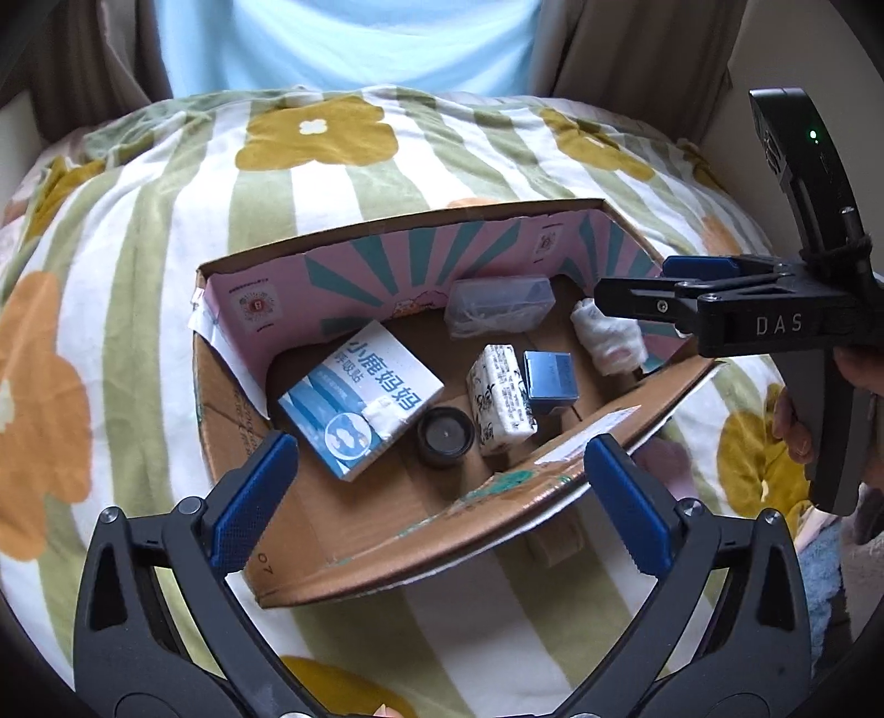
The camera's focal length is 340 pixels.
In this image, would the printed pack be right or left of the white-blue box at pixel (362, 398)? Return JSON.

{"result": "right"}

Is the black jar more than 8 centimeters in width? Return JSON.

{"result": false}

Find the white-blue box at pixel (362, 398) in the image. Is the blue cube at pixel (550, 381) to the right or left of it? Return JSON.

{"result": "right"}

